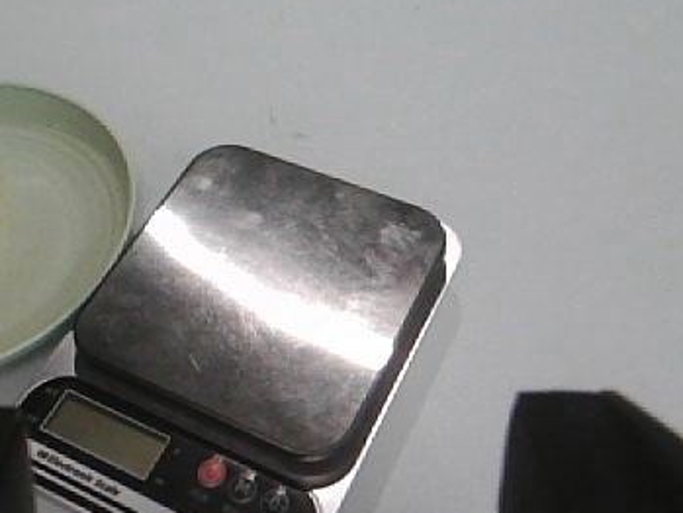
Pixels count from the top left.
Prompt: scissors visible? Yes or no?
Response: No

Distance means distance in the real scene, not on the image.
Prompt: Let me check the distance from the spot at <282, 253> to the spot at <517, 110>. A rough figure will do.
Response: Somewhere around 191 millimetres.

